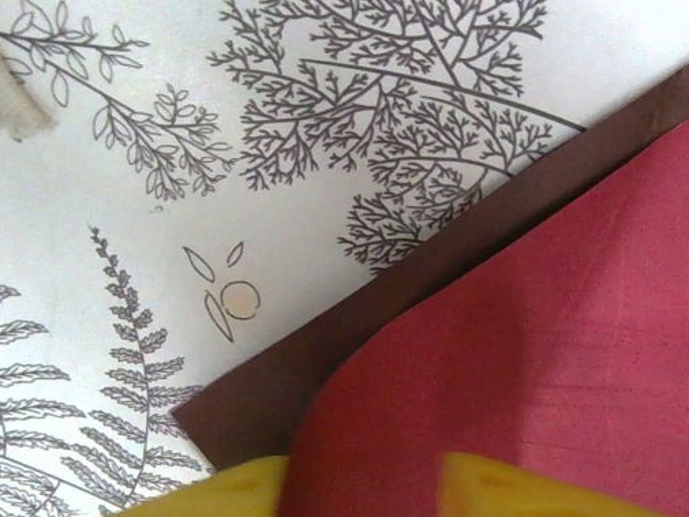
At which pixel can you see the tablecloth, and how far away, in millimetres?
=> [371, 72], 89 millimeters
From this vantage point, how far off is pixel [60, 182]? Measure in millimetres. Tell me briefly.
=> 92 millimeters.
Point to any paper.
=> [576, 333]
